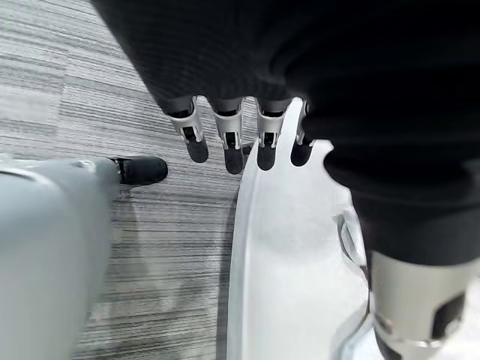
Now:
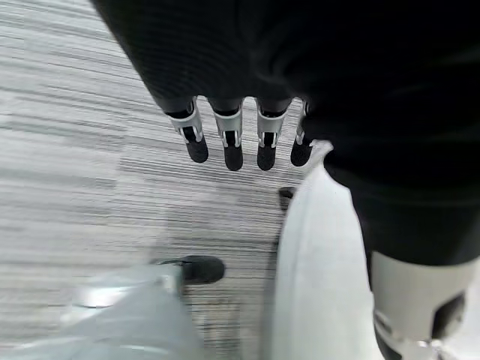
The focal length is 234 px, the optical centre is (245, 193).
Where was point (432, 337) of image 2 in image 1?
on the gripper
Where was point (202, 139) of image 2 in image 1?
on the gripper
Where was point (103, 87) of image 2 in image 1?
[37, 16]
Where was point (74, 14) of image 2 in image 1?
out of view
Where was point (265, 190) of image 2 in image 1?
hidden
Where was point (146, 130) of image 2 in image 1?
[90, 70]
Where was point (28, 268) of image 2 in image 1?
out of view
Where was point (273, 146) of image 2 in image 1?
on the gripper
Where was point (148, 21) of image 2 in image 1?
on the gripper
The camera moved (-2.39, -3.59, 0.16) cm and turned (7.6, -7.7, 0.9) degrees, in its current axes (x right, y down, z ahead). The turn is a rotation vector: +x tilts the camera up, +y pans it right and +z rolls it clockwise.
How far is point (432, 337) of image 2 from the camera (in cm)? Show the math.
In image 1: it moves with the camera, so can't triangulate
Depth ≈ 7.8 cm
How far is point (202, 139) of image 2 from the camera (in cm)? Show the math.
In image 1: it moves with the camera, so can't triangulate
Depth ≈ 16.3 cm
